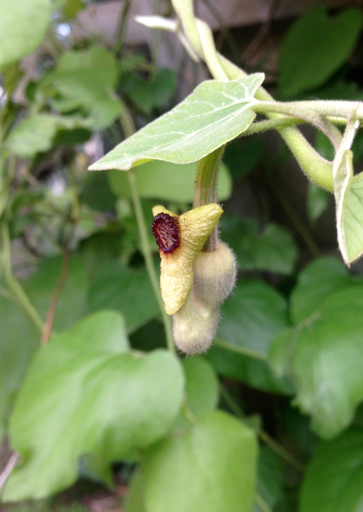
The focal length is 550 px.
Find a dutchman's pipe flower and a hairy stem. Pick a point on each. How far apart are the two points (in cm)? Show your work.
Dutchman's pipe flower: pixel (193, 274), depth ≈ 13.7 cm
Hairy stem: pixel (290, 136), depth ≈ 13.0 cm
Gap in the image plane ≈ 4.0 cm
Depth gap = 13.7 - 13.0 = 0.7 cm
Distance = √(gap in the image plane² + depth gap²) = √(4.0² + 0.7²) = 4.1 cm
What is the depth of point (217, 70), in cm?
16.0
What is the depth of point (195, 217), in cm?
13.1
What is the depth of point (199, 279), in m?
0.14
